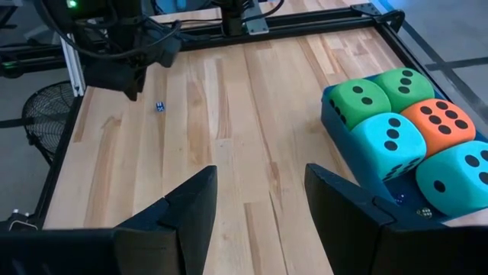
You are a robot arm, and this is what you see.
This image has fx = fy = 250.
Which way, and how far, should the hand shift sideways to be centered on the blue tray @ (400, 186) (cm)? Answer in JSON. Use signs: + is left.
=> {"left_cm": -24}
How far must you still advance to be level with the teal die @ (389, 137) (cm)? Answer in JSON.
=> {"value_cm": 23}
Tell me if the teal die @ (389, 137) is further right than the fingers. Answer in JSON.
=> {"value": true}
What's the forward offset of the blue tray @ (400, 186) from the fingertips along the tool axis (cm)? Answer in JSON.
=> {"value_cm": 24}
